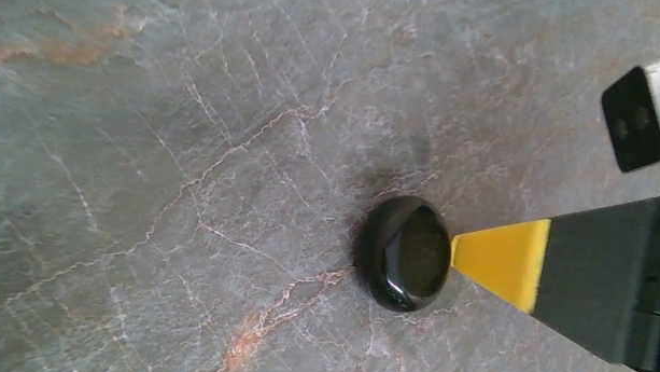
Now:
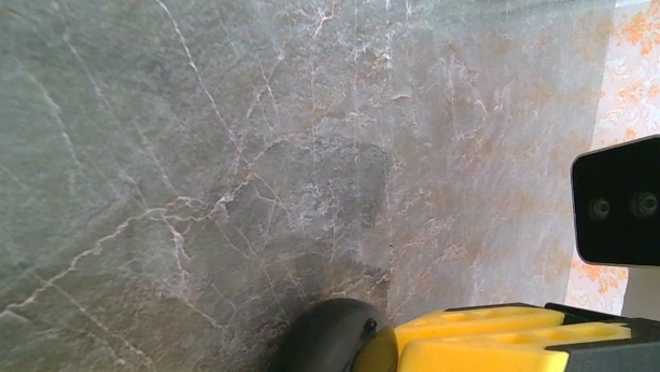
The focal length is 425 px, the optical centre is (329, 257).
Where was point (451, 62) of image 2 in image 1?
[466, 30]
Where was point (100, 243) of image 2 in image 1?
[272, 122]
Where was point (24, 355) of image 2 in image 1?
[247, 166]
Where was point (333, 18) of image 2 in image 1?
[372, 12]
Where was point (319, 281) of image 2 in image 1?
[384, 166]
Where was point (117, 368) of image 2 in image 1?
[282, 184]
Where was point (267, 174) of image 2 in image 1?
[345, 98]
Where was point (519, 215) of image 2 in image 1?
[569, 152]
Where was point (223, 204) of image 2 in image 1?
[323, 111]
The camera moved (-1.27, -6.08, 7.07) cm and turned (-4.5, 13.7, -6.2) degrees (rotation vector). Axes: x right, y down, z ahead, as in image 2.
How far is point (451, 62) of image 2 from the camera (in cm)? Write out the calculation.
Same point in image 1: (466, 30)
Lens distortion: small
With the camera's turn undone = (466, 30) rotated by (4.5, -13.7, 6.2) degrees = (388, 10)
Shift in x = 388 - 451 = -63 px
Pixels from centre = 388 - 329 = 59 px
Depth = (focal length * move right - pixels from centre * move ahead) / shift = (425 * (-1.27) - 59 * 7.07) / (-63) = (-539.75 - 417.13) / (-63) = -956.88 / (-63) = 15.2 cm
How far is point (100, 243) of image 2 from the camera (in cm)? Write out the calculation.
Same point in image 1: (272, 122)
Lens distortion: small
With the camera's turn undone = (272, 122) rotated by (4.5, -13.7, 6.2) degrees = (178, 63)
Shift in y = 63 - 243 = -180 px
Pixels from centre = 63 - 257 = -194 px
Depth = (focal length * move down - pixels from centre * move ahead) / shift = (425 * (-6.08) - (-194) * 7.07) / (-180) = (-2584 - (-1371.58)) / (-180) = -1212.42 / (-180) = 6.7 cm
